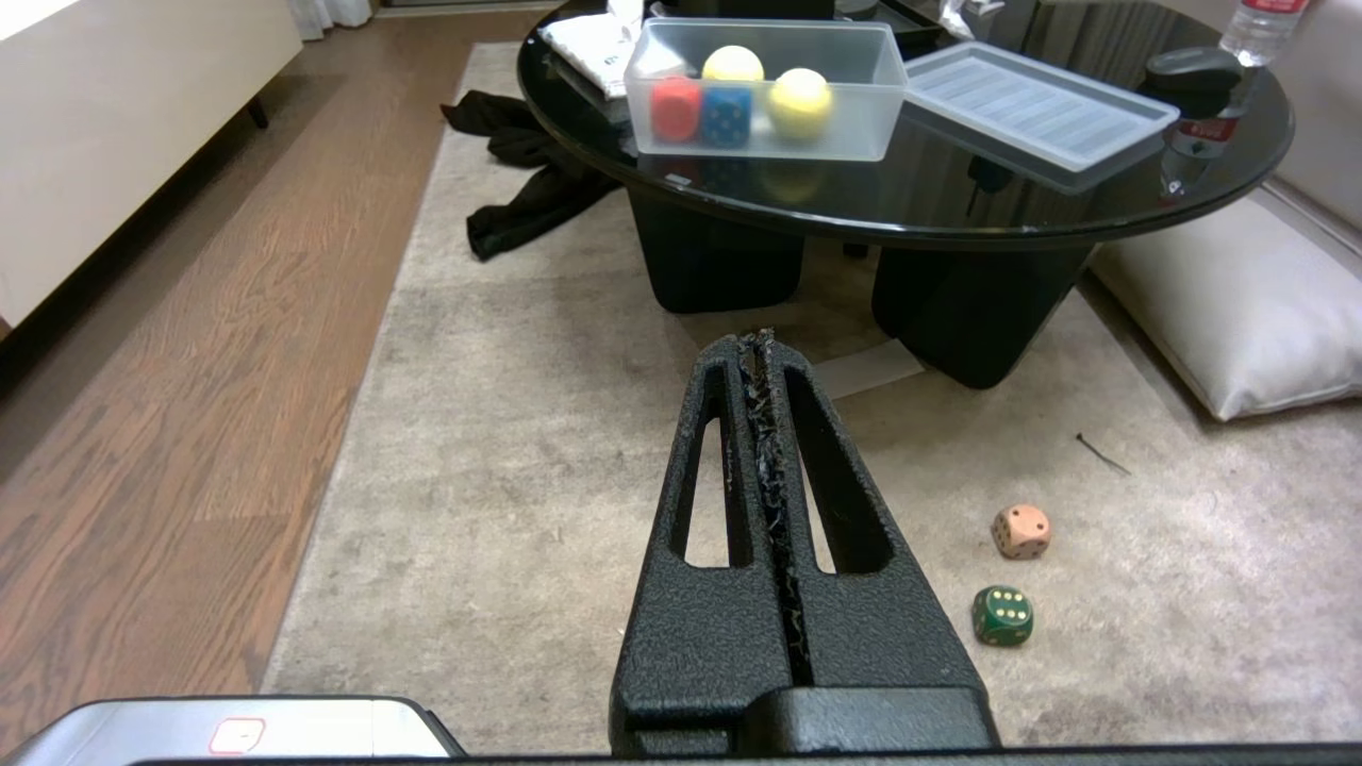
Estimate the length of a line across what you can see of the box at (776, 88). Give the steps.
Physical size ≈ 24.2 cm
Endpoints: (625, 83), (903, 93)
Size in pixels = sqrt((903 - 625)^2 + (93 - 83)^2) = 278 px
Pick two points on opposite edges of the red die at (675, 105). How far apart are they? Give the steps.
Physical size ≈ 5.7 cm
Endpoints: (675, 77), (675, 140)
Size in pixels = 140 - 77 = 63 px
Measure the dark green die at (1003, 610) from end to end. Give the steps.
Physical size ≈ 6.2 cm
Endpoints: (1003, 585), (1003, 645)
Size in pixels = 645 - 585 = 60 px
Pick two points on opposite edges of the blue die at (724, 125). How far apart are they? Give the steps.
Physical size ≈ 5.4 cm
Endpoints: (723, 147), (728, 86)
Size in pixels = sqrt((728 - 723)^2 + (147 - 86)^2) = 61 px
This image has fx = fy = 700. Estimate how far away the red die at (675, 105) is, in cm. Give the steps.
Depth = focal length * physical size / size in pixels = 700 * 5.7 / 63 = 63.3 cm
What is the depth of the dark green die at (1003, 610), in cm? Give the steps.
Depth = focal length * physical size / size in pixels = 700 * 6.2 / 60 = 72.3 cm
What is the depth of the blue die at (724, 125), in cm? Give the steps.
Depth = focal length * physical size / size in pixels = 700 * 5.4 / 61 = 62.0 cm
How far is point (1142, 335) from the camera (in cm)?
109.3
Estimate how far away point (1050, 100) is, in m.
0.743
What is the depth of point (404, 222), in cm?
136.6
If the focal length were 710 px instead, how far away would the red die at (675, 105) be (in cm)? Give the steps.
Depth = focal length * physical size / size in pixels = 710 * 5.7 / 63 = 64.2 cm
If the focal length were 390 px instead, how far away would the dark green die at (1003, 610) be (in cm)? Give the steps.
Depth = focal length * physical size / size in pixels = 390 * 6.2 / 60 = 40.3 cm
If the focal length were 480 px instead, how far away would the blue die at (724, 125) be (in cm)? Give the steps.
Depth = focal length * physical size / size in pixels = 480 * 5.4 / 61 = 42.5 cm
